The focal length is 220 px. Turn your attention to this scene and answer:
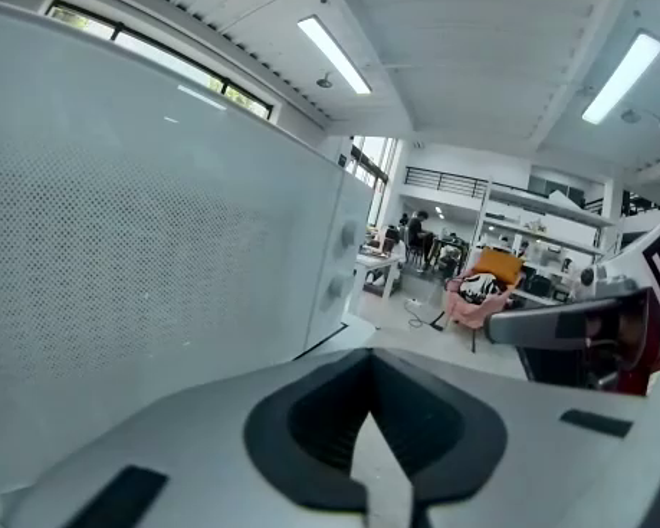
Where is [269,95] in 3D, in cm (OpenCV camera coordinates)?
(-99.6, -248.9, 272.4)

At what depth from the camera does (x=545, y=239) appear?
71.25 inches

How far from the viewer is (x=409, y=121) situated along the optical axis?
2.630 metres

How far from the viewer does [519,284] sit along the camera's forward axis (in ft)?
7.038

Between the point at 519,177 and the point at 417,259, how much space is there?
300.3cm

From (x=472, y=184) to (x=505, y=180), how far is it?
84.6cm

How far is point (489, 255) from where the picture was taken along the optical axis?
201.4 centimetres

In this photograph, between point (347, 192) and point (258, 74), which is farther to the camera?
point (258, 74)

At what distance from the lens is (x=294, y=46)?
1.860m

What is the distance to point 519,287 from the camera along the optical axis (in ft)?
7.029

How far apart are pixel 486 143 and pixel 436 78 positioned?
52.04 inches

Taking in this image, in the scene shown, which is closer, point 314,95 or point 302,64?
point 302,64

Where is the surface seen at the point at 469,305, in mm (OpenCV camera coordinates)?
(1328, 431, 1823)

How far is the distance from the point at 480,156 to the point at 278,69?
412.6 cm

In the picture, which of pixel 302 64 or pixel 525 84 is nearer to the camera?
pixel 525 84

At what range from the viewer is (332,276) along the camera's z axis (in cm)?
28.7

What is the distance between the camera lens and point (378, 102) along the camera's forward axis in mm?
2719
